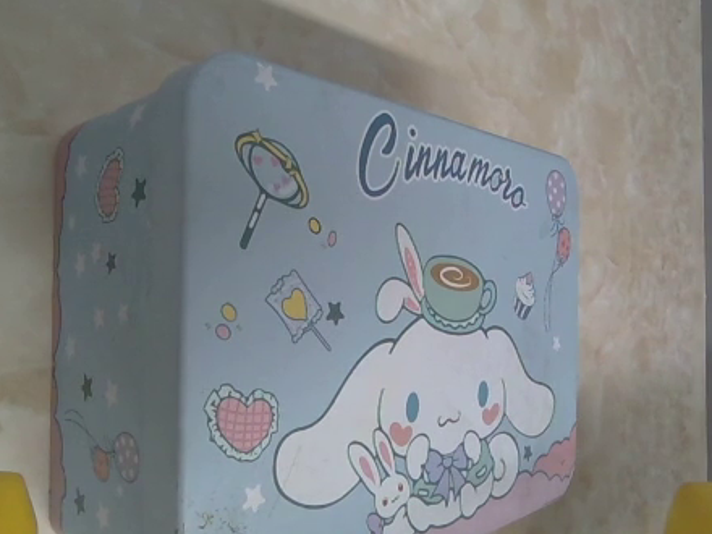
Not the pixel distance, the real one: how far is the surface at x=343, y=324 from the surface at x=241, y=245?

0.036 m

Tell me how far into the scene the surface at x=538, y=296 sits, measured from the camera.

0.225 m

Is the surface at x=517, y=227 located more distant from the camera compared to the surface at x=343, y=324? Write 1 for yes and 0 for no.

1

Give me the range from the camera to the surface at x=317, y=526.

0.149 m

